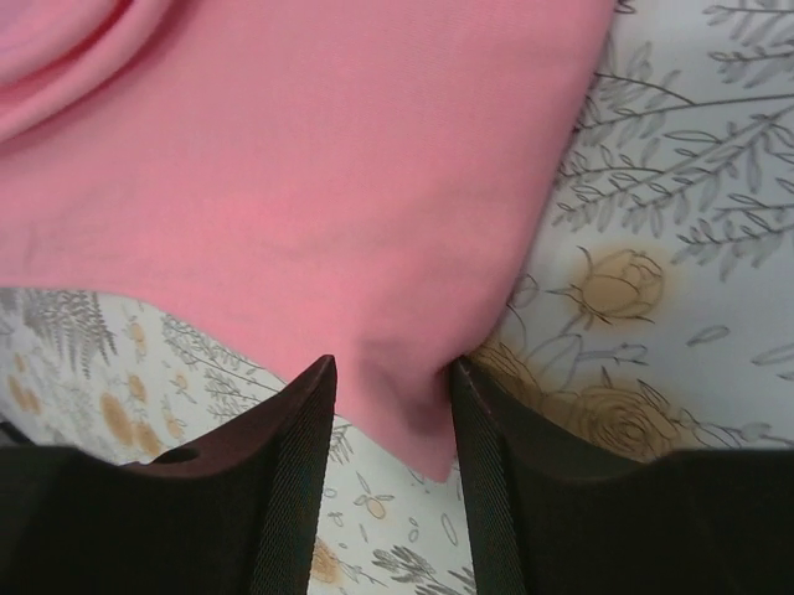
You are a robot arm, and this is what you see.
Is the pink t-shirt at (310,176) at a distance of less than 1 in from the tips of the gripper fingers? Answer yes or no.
No.
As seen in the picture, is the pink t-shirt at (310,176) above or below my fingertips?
Above.
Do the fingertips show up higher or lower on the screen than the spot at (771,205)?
Lower.
